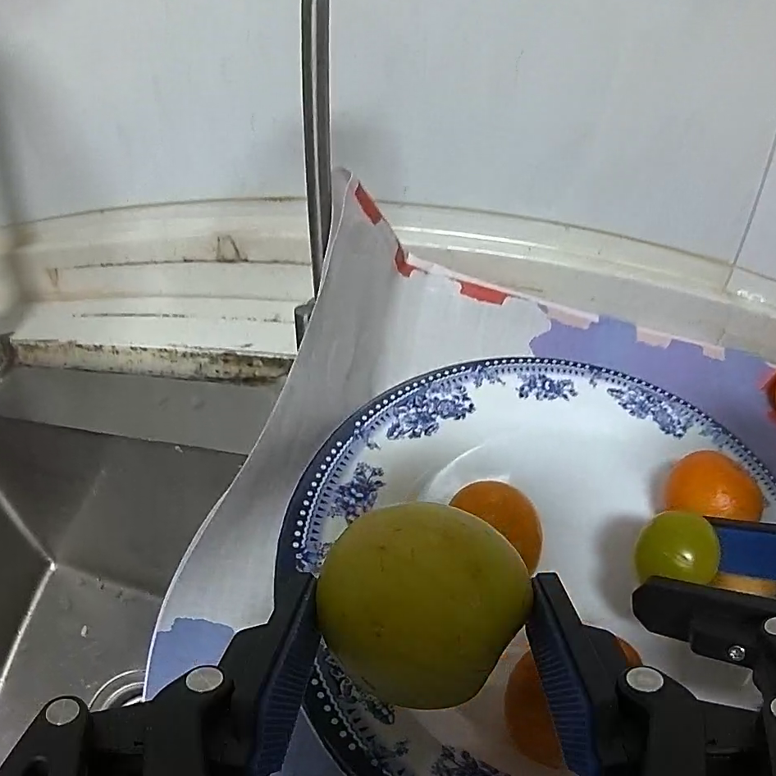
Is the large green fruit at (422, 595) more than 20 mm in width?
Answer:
yes
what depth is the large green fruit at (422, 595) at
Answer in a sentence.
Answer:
Its depth is about 96 mm.
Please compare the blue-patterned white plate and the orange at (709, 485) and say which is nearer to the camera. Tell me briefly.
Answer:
Closer: the orange
